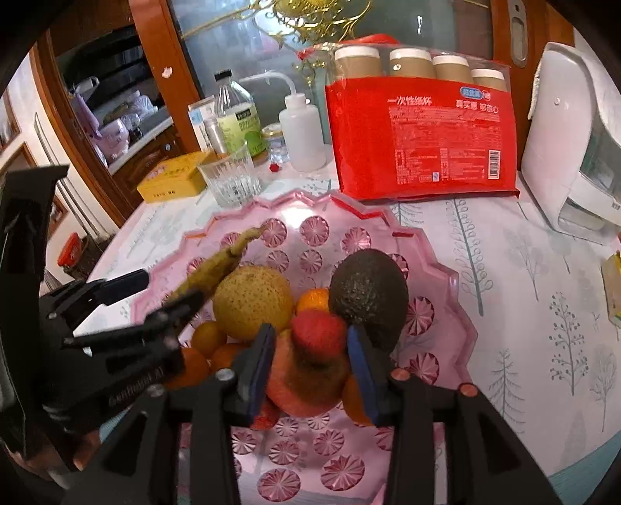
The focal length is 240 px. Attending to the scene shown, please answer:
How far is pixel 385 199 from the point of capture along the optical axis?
29.6 centimetres

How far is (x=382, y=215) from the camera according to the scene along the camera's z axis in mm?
188

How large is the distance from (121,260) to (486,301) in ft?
1.810

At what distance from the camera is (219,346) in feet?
0.584

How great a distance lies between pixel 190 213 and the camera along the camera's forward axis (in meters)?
0.365

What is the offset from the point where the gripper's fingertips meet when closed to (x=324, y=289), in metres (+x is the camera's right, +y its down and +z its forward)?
(0.009, -0.018, 0.062)

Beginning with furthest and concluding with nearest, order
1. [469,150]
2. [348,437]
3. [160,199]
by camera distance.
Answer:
1. [160,199]
2. [469,150]
3. [348,437]

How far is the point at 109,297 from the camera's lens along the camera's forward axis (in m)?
0.136

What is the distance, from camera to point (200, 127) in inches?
16.32

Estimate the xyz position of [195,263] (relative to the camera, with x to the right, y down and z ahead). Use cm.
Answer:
(-11.8, -0.4, 22.0)

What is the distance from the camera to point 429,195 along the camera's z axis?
0.891ft

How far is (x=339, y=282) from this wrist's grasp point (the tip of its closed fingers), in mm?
40

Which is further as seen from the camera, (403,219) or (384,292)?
(403,219)

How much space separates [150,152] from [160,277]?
1.327m

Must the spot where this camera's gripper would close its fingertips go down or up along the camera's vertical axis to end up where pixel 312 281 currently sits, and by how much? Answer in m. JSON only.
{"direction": "up", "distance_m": 0.023}

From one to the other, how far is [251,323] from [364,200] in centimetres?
20.7

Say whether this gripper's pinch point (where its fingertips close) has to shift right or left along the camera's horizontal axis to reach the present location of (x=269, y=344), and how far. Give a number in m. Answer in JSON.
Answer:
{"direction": "left", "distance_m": 0.020}

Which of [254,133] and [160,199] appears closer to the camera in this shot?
[254,133]

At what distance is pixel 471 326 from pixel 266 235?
0.652 ft

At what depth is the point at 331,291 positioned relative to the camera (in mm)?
162

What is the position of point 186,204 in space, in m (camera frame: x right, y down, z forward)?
(-0.232, -0.116, 0.385)

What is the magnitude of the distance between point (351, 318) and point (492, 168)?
287 millimetres

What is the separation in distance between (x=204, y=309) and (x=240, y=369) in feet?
0.499

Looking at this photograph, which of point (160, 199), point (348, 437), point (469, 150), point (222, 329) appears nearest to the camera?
point (348, 437)

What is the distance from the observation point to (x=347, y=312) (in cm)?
14.8

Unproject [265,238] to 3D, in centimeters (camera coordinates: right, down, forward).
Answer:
(-4.7, -3.0, 23.7)

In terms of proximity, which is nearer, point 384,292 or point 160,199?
point 384,292
